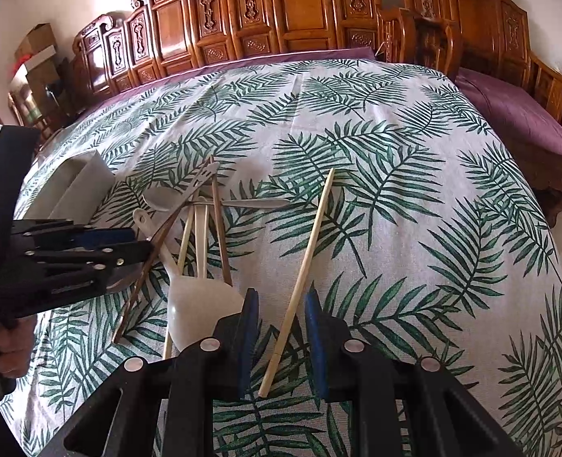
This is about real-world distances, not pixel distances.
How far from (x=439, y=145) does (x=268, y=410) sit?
30.2 cm

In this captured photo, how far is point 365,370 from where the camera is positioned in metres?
0.062

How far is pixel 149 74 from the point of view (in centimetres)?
114.7

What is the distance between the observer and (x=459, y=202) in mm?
186

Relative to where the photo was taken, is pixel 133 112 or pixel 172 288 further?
pixel 133 112

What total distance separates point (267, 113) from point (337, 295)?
0.882 feet

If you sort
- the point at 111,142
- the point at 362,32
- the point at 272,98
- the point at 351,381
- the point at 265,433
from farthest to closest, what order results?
the point at 362,32 > the point at 111,142 > the point at 272,98 > the point at 265,433 > the point at 351,381

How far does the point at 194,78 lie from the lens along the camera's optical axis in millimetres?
534

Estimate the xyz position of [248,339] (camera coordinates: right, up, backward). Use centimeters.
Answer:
(-1.2, -4.1, -8.7)

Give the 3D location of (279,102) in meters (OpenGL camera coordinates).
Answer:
(-0.002, 0.186, -0.341)

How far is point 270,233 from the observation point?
0.647 ft

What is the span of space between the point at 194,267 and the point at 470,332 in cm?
20.9

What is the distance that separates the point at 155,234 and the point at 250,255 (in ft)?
0.316

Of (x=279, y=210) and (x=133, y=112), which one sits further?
(x=133, y=112)

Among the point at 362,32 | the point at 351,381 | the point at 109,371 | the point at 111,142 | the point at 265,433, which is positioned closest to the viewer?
the point at 351,381

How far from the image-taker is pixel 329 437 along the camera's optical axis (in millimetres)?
103

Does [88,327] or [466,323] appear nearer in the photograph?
[466,323]

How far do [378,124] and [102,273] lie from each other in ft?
1.030

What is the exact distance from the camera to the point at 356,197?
0.206 meters

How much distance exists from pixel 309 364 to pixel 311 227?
10.2cm

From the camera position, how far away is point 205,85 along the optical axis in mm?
471

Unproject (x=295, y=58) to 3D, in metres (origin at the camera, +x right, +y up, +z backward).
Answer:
(0.060, 0.693, -0.858)

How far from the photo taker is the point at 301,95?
352 millimetres
